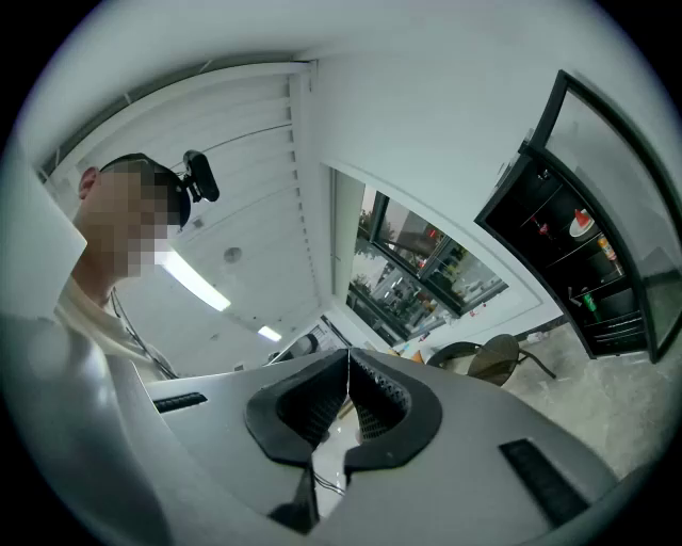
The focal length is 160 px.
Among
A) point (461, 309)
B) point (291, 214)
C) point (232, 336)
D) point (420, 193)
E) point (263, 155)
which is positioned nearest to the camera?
point (420, 193)

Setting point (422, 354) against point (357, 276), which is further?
point (357, 276)

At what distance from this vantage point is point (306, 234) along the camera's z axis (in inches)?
104.23

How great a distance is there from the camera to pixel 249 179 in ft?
4.71

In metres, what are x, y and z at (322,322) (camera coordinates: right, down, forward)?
(-0.861, 1.648, 5.037)

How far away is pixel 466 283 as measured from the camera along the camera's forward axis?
1.55 metres

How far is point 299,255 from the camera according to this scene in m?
2.87

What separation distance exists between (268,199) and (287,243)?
82.5 centimetres

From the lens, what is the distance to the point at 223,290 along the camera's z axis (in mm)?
2017

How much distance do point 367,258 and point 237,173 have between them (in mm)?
2017

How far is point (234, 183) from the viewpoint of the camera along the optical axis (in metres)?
1.34

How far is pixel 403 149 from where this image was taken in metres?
0.90

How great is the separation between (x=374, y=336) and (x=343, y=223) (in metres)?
2.99

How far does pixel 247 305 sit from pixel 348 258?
79.13 inches

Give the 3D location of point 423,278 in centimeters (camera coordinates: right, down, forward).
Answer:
(88.8, 8.7, 182.5)

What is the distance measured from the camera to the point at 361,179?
1.31 meters

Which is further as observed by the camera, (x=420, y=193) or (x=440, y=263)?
(x=440, y=263)

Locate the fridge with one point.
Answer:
[575, 267]
